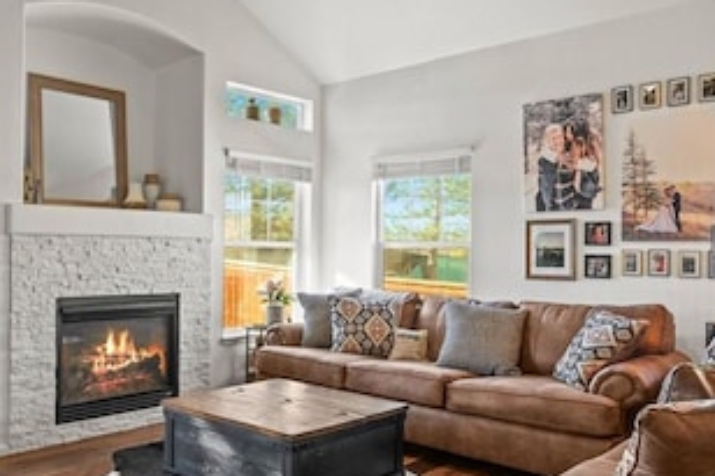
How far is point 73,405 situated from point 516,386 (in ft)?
9.29

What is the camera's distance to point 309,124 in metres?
6.67

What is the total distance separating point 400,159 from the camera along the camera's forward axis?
6194 millimetres

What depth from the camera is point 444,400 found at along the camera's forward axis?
4.40 metres

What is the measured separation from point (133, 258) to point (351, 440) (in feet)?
7.66

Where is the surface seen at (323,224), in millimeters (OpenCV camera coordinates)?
(-357, -130, 6689)

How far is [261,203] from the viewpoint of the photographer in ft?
20.5

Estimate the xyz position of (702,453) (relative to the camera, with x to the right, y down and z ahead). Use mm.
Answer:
(784, 507, 1802)

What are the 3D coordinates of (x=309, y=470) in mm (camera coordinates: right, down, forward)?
(-227, 1038, 3104)

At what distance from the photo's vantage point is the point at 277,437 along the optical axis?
3.03 m

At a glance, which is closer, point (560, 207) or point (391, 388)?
point (391, 388)

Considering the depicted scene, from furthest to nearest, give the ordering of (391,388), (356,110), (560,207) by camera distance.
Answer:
1. (356,110)
2. (560,207)
3. (391,388)

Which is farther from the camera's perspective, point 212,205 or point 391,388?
point 212,205

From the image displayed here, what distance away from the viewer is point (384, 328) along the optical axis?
17.1 feet

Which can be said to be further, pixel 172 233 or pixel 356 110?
pixel 356 110

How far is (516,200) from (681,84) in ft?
4.25

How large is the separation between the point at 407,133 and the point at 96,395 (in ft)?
11.1

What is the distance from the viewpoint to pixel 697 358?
16.1ft

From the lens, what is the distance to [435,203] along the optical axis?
20.0 ft

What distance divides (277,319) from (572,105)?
2889mm

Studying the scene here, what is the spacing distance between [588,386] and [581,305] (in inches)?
35.5

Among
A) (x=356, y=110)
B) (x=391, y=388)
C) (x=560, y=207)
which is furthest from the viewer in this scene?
(x=356, y=110)

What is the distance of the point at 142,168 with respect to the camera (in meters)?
5.66
